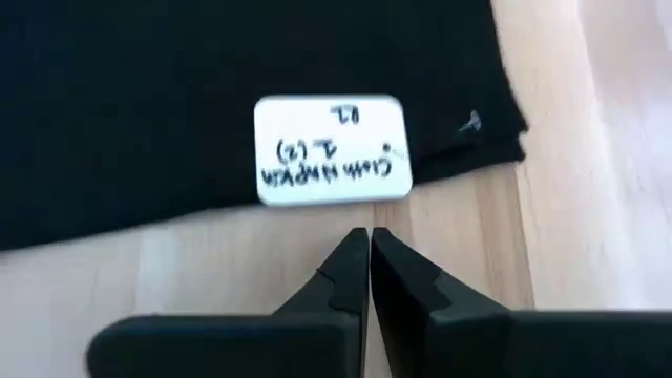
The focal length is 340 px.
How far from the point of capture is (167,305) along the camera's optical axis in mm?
97

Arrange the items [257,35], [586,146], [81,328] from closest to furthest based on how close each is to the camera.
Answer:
[81,328], [257,35], [586,146]

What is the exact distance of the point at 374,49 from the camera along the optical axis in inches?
4.74

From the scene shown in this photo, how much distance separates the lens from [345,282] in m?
0.069

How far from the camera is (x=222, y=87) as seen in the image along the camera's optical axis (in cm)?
10.9

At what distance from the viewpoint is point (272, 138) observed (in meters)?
0.107

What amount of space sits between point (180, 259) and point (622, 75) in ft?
0.628

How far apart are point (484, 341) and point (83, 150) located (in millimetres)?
112

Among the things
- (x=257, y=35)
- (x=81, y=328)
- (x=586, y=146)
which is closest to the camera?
(x=81, y=328)

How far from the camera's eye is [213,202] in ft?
0.334

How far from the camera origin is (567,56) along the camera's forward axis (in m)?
0.145

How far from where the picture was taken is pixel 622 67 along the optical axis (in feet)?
0.488

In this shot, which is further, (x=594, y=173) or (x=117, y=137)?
(x=594, y=173)

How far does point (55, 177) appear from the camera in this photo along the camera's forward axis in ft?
0.314

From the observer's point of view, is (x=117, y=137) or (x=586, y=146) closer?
(x=117, y=137)

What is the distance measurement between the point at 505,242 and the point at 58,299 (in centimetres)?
14.1

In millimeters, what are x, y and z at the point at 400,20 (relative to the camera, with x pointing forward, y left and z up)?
(125, -25, 63)

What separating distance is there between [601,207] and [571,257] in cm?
2.5

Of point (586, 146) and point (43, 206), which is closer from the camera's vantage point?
point (43, 206)

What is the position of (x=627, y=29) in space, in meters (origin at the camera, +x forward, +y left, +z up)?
(0.154, -0.135, 0.073)

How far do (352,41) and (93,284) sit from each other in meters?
0.111

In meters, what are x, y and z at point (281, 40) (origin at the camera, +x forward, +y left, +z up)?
(0.116, 0.017, 0.051)

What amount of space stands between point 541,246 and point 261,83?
0.114m
